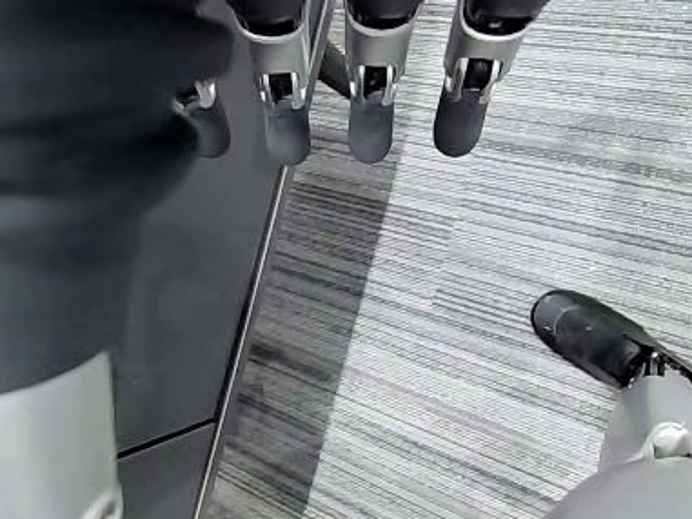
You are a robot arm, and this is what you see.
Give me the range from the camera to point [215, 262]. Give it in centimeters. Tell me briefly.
Maybe 41.6cm.

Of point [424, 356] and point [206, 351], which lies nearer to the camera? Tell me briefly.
Point [206, 351], by the look of it.

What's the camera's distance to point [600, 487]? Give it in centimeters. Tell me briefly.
21.6cm from the camera.

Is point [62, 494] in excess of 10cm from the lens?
no

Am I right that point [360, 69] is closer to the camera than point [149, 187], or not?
no

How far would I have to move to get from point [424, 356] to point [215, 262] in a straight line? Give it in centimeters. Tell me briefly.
I'd say 32.8cm.

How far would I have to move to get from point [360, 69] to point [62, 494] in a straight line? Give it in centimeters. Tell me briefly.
12.6cm

